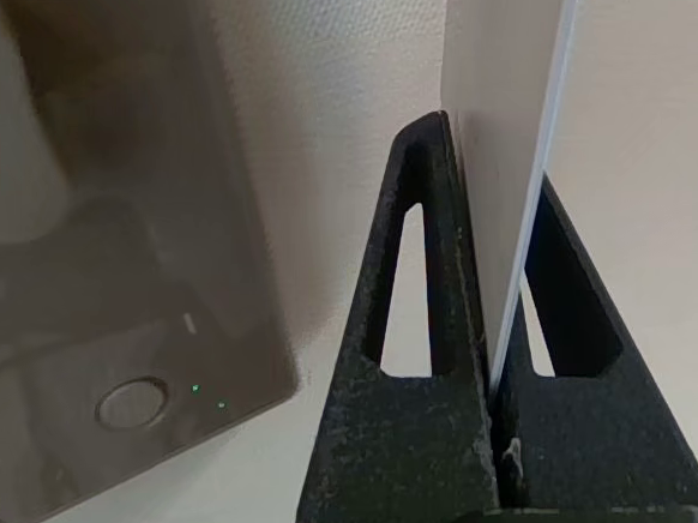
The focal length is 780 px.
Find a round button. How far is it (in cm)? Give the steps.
Pixel: (131, 406)
Opposite edges: (98, 416), (166, 393)
Size in the image = sqrt((166 - 98)^2 + (416 - 393)^2) = 72 px
Physical size ≈ 1.4 cm
Depth = focal length * physical size / size in the image = 780 * 1.4 / 72 = 15.2 cm
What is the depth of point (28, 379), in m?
0.145
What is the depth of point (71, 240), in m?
0.134
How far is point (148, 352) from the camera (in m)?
0.156
